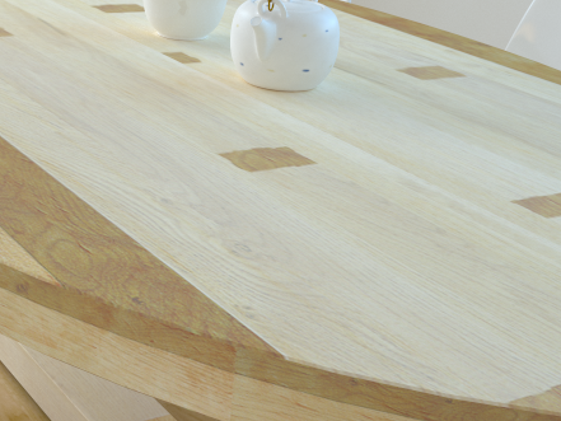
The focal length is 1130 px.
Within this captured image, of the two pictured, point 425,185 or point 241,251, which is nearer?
point 241,251

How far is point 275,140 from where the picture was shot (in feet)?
4.23

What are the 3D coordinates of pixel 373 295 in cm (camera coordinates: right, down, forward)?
(7, 7, 91)

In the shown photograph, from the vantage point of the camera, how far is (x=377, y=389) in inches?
31.0

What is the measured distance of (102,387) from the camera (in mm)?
1965

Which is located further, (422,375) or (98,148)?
(98,148)

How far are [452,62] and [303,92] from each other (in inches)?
14.0

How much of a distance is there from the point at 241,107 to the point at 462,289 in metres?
0.54

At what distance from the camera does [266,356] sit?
81 cm

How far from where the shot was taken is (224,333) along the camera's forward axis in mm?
825

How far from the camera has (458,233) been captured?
107 cm

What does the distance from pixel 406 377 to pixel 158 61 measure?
0.90m

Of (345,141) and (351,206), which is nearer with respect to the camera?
(351,206)

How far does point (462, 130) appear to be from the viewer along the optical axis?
1.40 meters

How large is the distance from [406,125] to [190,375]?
25.5 inches

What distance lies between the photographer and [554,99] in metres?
1.60

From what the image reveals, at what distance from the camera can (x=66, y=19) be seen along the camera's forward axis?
1.80 metres

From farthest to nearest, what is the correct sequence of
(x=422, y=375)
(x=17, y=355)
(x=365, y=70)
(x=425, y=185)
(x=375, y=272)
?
1. (x=17, y=355)
2. (x=365, y=70)
3. (x=425, y=185)
4. (x=375, y=272)
5. (x=422, y=375)

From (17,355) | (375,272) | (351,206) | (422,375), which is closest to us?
(422,375)

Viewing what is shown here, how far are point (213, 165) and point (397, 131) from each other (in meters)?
0.29

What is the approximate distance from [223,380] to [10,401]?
134 cm

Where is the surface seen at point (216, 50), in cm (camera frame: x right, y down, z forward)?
(-10, -24, 169)

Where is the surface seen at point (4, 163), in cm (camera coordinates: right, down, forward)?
(-28, -5, 113)
